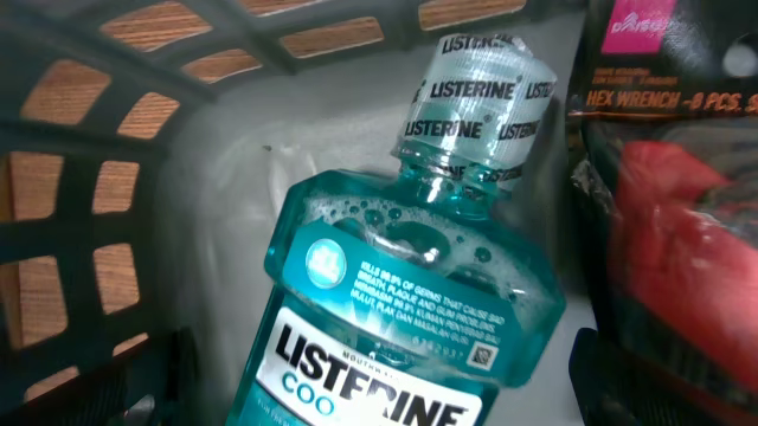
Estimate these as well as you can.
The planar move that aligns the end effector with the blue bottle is 0.3 inches right and 0.6 inches up.
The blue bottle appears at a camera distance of 3.3 inches.
